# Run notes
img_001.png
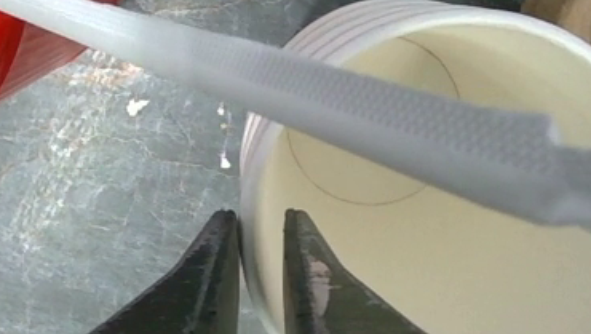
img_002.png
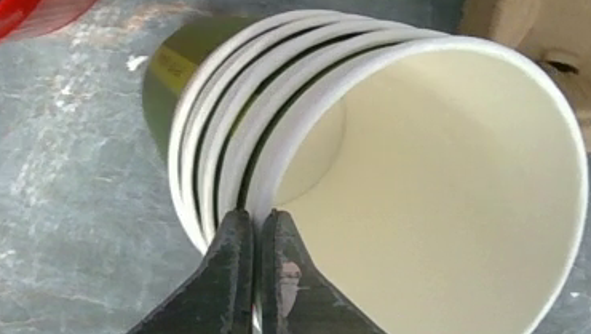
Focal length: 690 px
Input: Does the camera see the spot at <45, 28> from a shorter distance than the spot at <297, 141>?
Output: no
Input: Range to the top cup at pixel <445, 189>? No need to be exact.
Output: 20 centimetres
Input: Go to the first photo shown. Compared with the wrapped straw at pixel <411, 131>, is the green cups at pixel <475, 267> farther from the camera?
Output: yes
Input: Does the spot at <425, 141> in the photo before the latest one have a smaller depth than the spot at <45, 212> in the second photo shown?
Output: yes
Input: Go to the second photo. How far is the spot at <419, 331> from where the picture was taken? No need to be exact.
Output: 19 centimetres
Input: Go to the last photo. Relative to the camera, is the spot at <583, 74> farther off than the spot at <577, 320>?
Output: no
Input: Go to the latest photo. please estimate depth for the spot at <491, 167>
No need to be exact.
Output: 19 centimetres
